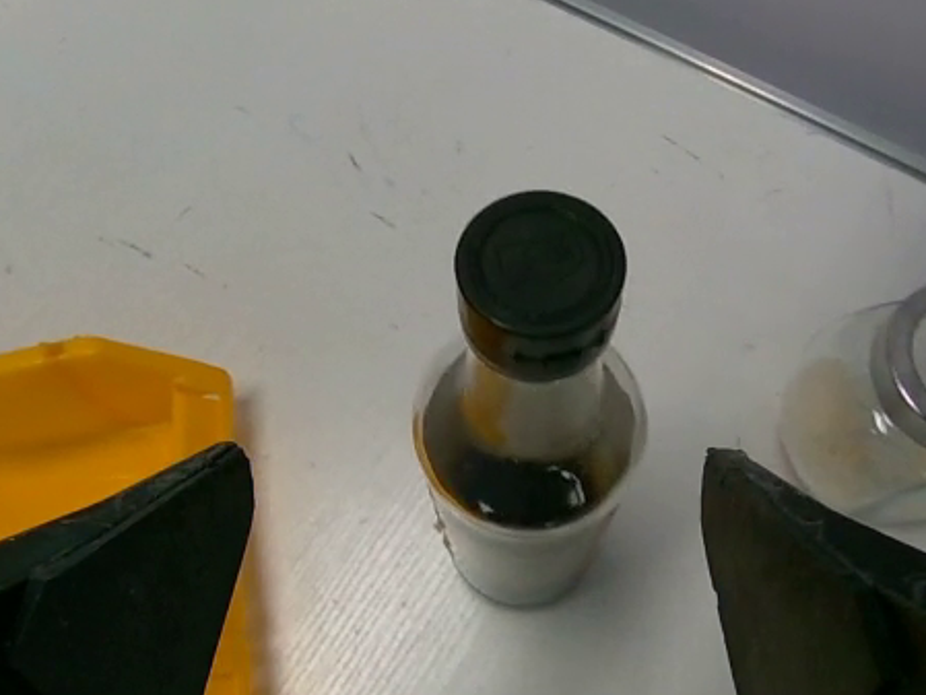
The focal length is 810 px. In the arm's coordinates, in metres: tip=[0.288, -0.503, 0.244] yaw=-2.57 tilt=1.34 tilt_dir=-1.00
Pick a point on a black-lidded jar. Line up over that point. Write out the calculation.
Black-lidded jar: pixel (528, 419)
Going straight down, the gripper lands at: (482, 640)
Gap right in the image: about 0.011 m
Gap up in the image: about 0.018 m
Image right, in the arm's axes = (cos(yaw), sin(yaw)) = (cos(-2.57), sin(-2.57)) = (-0.841, -0.541)
Image up, in the arm's axes = (-sin(yaw), cos(yaw)) = (0.541, -0.841)
Move = gap right * image right + gap up * image up = 0.011 * (-0.841, -0.541) + 0.018 * (0.541, -0.841) = (0.000, -0.021) m
Goal = tip + move = (0.288, -0.503) + (0.000, -0.021) = (0.288, -0.524) m
Length of the move = sqrt(0.000^2 + (-0.021)^2) = 0.021 m
Lined up to begin with (within 0.02 m)? 0.021 >= 0.02, so no
